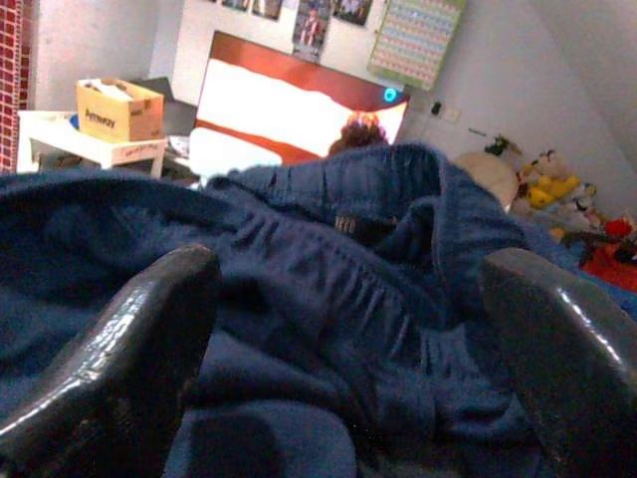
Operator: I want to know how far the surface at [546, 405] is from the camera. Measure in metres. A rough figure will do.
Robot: 0.07m
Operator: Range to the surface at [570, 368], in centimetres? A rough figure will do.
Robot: 7cm
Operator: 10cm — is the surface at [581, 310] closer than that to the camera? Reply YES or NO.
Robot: YES
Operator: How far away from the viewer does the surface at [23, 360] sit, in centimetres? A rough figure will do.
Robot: 11cm
